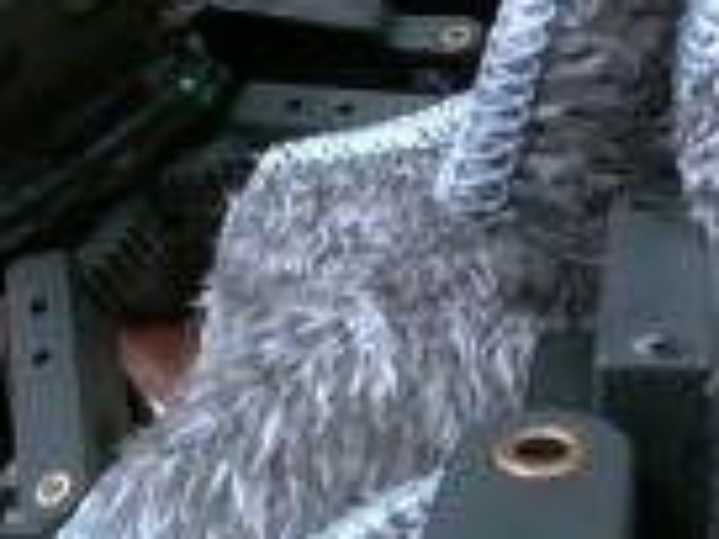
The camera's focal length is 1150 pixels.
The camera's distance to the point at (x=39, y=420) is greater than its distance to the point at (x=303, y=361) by 90 millimetres.
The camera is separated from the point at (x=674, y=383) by 72 millimetres.
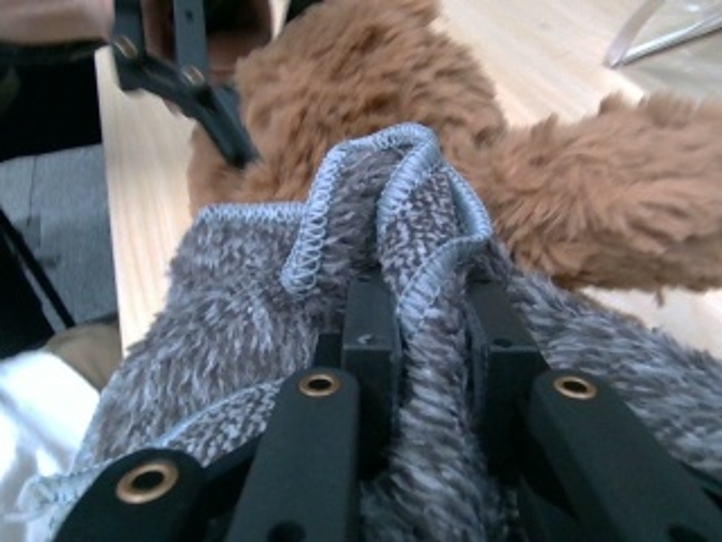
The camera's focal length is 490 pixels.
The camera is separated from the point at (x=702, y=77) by 311 millimetres.
